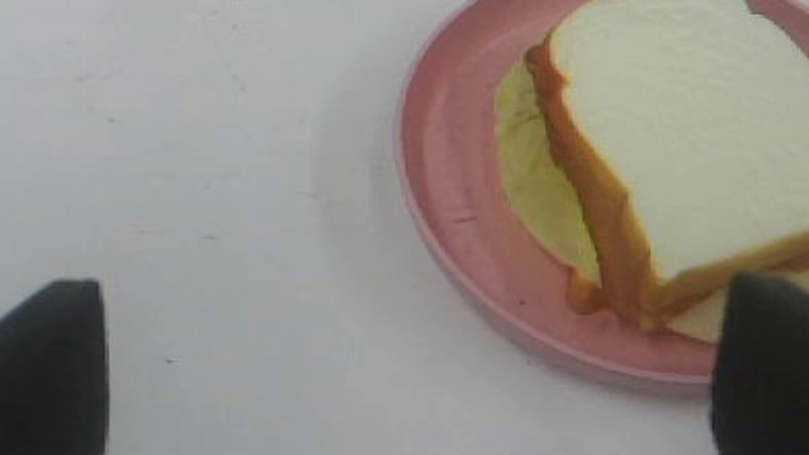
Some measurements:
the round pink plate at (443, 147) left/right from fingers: 0.02 m right
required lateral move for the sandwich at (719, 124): Right
